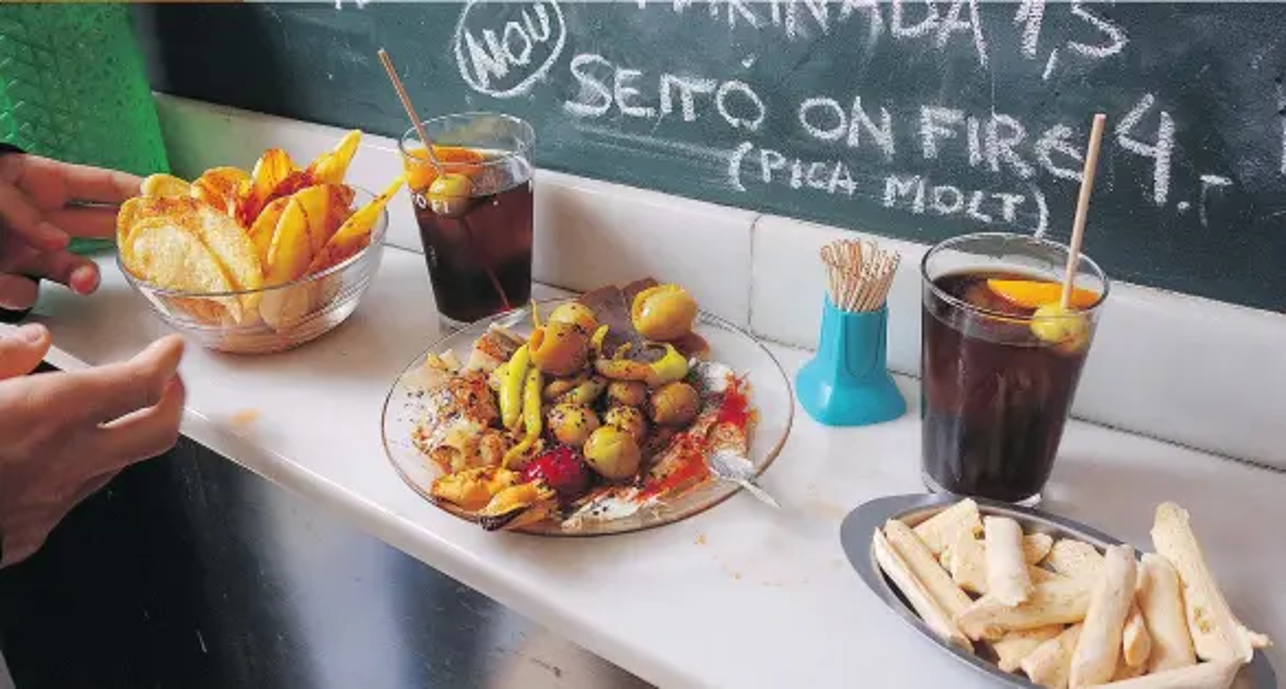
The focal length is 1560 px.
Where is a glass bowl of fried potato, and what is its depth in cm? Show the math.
Pixel: (255, 249)
Edges: (121, 268), (385, 231)
Size in the image = sqrt((385 - 121)**2 + (268 - 231)**2) = 267 px
True size ~ 13.7 cm
Distance from the camera = focal length * true size / size in the image = 1560 * 13.7 / 267 = 80.0 cm
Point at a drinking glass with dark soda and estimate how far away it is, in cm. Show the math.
Pixel: (1001, 360)
Edges: (982, 497), (1019, 235)
Size in the image = sqrt((1019 - 982)**2 + (497 - 235)**2) = 265 px
True size ~ 11.4 cm
Distance from the camera = focal length * true size / size in the image = 1560 * 11.4 / 265 = 67.1 cm
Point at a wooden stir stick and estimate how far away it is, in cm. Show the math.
Pixel: (442, 176)
Edges: (380, 49), (508, 310)
Size in the image = sqrt((508 - 380)**2 + (310 - 49)**2) = 291 px
True size ~ 15.3 cm
Distance from the camera = focal length * true size / size in the image = 1560 * 15.3 / 291 = 82.0 cm
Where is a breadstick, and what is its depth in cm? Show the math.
Pixel: (1201, 593)
Edges: (1159, 505), (1238, 661)
Size in the image = sqrt((1238 - 1159)**2 + (661 - 505)**2) = 175 px
True size ~ 6.8 cm
Distance from the camera = focal length * true size / size in the image = 1560 * 6.8 / 175 = 60.6 cm
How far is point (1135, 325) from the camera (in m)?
0.717
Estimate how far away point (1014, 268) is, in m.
0.696
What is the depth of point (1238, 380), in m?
0.703
